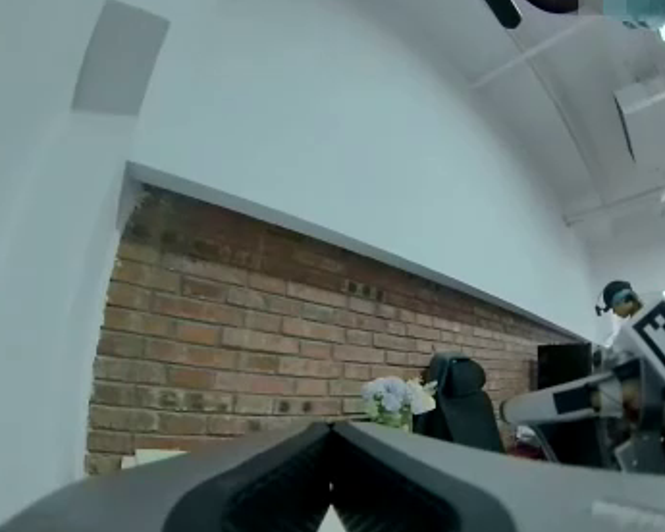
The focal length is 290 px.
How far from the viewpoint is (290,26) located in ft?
2.91

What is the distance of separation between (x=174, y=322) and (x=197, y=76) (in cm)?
65.1

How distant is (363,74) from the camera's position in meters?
1.06

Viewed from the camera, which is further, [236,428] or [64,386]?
[236,428]

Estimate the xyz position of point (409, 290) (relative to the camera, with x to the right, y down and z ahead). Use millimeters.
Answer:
(317, 99, 1173)

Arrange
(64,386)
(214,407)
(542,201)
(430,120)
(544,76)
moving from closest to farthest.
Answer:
(64,386), (214,407), (430,120), (544,76), (542,201)

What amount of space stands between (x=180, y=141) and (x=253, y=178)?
198 mm

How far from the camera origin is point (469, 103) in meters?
1.67

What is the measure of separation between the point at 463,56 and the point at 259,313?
6.869 feet

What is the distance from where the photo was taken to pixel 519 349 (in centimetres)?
171.7

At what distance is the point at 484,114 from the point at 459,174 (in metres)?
0.89

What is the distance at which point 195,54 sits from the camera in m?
0.65

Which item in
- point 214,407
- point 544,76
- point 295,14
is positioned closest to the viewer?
point 214,407

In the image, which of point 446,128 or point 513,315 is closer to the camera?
point 446,128

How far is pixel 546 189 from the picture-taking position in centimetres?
243.2

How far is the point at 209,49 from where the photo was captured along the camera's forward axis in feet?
2.24

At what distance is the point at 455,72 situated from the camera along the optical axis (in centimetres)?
168.8

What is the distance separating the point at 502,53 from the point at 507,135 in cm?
66.0

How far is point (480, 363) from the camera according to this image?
1.40m

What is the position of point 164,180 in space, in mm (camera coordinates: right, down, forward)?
(-394, -205, 612)

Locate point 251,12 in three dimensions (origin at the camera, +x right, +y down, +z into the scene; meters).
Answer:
(-0.269, -0.881, 0.799)

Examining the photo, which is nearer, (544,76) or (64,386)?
(64,386)

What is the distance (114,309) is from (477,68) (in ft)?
7.93
